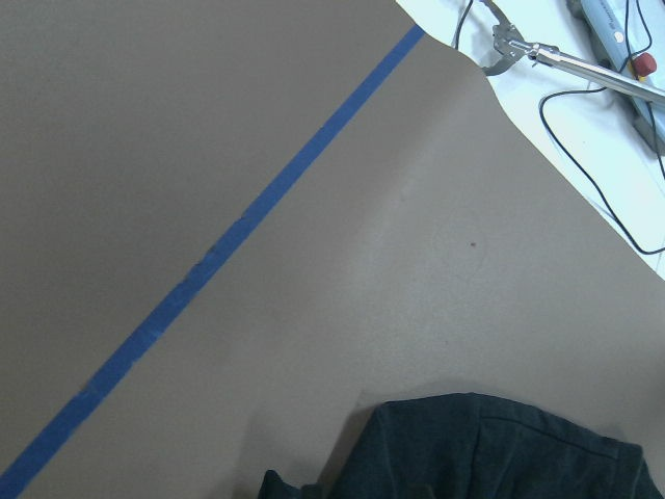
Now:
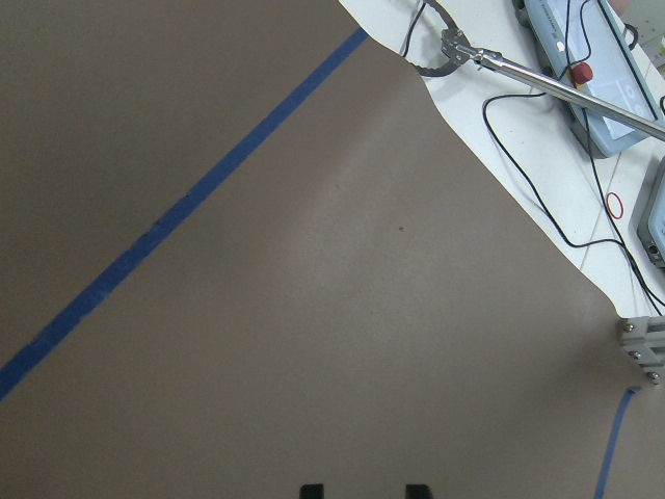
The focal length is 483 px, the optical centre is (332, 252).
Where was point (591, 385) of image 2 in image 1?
out of view
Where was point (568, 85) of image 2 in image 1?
[631, 78]
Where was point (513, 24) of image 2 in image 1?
[565, 15]
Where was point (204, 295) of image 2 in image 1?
[264, 330]
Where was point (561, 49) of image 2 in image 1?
[620, 39]
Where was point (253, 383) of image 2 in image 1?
[322, 428]
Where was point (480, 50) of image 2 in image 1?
[535, 45]
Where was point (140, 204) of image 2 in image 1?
[192, 230]
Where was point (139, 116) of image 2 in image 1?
[188, 133]
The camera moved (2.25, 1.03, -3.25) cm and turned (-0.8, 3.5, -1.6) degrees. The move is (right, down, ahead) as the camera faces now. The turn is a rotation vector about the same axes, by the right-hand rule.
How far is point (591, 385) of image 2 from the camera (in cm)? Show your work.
In image 1: out of view, so can't triangulate
Depth ≈ 42.3 cm
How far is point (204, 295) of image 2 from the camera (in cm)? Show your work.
In image 1: (264, 330)
Lens distortion: small
Without the rotation = (264, 330) rotated by (0.8, -3.5, 1.6) degrees = (232, 322)
Shift in x = 232 - 204 = 28 px
Pixels from centre = 232 - 332 = -100 px
Depth = (focal length × move right - pixels from centre × move ahead) / shift = (483 × 2.25 - (-100) × (-3.25)) / 28 = (1086.75 - 325) / 28 = 761.75 / 28 = 27.2 cm
